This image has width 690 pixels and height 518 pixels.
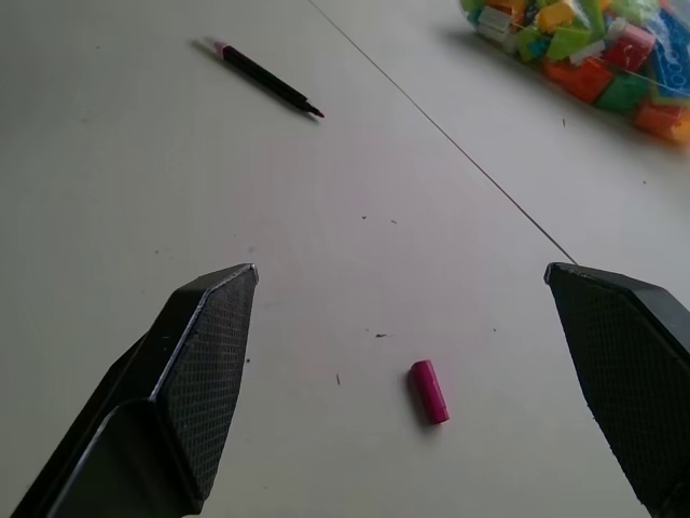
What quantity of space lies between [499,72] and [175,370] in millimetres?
509

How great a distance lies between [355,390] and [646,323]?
0.159 m

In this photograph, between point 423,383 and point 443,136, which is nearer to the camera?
point 423,383

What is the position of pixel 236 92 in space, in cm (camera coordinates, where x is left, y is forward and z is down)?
(8.2, 33.9, -13.3)

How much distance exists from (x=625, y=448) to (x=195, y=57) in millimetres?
386

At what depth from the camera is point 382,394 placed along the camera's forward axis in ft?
0.696

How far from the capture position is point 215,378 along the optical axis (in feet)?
0.248

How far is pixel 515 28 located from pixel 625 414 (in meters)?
0.524

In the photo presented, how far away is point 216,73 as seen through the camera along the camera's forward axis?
34.8cm

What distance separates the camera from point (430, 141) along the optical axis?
1.180 feet

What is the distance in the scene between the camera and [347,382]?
213mm

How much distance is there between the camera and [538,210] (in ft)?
1.104

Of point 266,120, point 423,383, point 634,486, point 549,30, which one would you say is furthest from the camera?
point 549,30

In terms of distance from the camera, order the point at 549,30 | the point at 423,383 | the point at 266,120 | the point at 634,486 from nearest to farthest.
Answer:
the point at 634,486, the point at 423,383, the point at 266,120, the point at 549,30

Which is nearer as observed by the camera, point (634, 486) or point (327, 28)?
point (634, 486)

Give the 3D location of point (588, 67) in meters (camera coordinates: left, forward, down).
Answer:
(-0.273, 0.460, -0.209)

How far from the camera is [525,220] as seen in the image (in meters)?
0.326

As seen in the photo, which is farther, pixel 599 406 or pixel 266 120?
pixel 266 120

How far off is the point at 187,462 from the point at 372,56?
1.436 ft

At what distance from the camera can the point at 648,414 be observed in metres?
0.067

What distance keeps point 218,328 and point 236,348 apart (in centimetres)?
1.4

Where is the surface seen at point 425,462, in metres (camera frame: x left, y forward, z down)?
(-0.040, 0.196, 0.095)

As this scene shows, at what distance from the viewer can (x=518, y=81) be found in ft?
1.533
